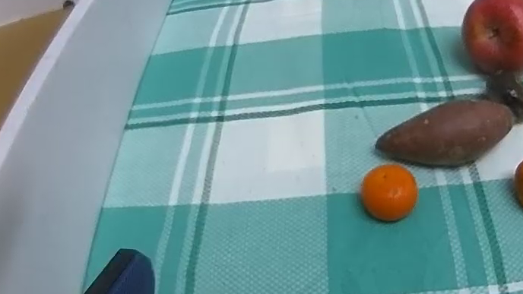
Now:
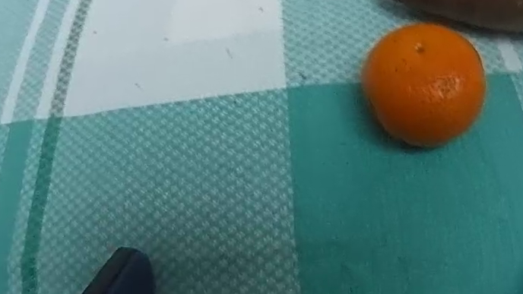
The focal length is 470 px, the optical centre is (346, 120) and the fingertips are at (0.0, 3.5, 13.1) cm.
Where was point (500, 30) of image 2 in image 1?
[436, 164]
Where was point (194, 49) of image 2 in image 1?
[279, 175]
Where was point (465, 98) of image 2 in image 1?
[404, 198]
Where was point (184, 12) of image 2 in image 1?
[273, 155]
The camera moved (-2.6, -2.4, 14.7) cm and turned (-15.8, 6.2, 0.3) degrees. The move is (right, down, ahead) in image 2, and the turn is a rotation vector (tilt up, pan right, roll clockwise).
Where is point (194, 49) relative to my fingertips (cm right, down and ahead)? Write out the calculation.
In image 1: (279, 175)
Lens distortion: too large to triangulate
Depth ≈ 14.6 cm
Right of the camera ≈ -4.9 cm
Down from the camera ≈ -2.3 cm
Offset = (right, down, depth) - fingertips = (-4.9, -2.3, 14.6) - (0.0, 3.5, 13.1) = (-4.9, -5.8, 1.5) cm
Between the fingers? no
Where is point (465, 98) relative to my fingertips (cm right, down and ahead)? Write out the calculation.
In image 1: (404, 198)
Lens distortion: small
With the camera's turn undone = (404, 198) rotated by (15.8, -6.2, -0.3) degrees = (352, 67)
Disparity in x = 352 - 465 = -113 px
Pixels from centre = 352 - 346 = 6 px
Depth = (focal length × move right - pixels from centre × move ahead) / disparity = (470 × (-2.6) - 6 × 14.7) / (-113) = (-1222 - 88.2) / (-113) = -1310.2 / (-113) = 11.6 cm
Right of the camera = (x - centre x) × depth / focal length = (465 - 346) × 11.6 / 470 = 2.9 cm
Down from the camera = (y - centre y) × depth / focal length = (98 - 120) × 11.6 / 470 = -0.5 cm
Offset = (right, down, depth) - fingertips = (2.9, -0.5, 11.6) - (0.0, 3.5, 13.1) = (2.9, -4.0, -1.5) cm
Between the fingers? no
